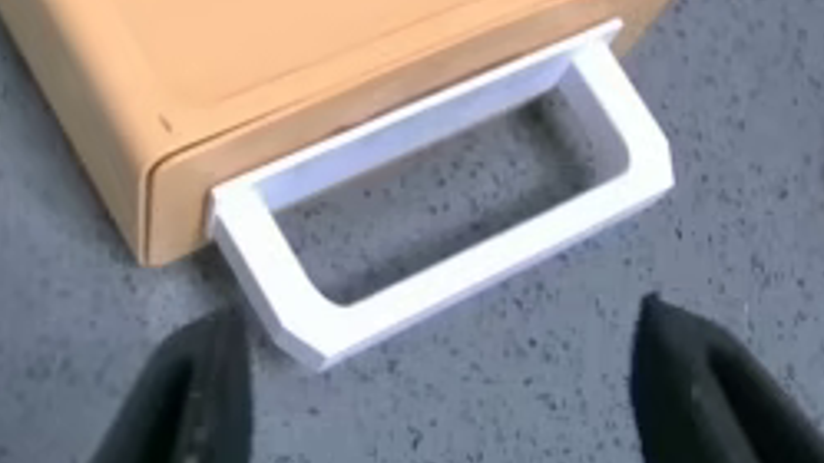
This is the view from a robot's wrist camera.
Operator: Grasp planning: width of the white handle at (319, 325) (inches)?
Robot: About 2.3 in.
Operator: How far from the camera would you say the white handle at (319, 325) is (inches)?
Robot: Looks like 12.0 in.
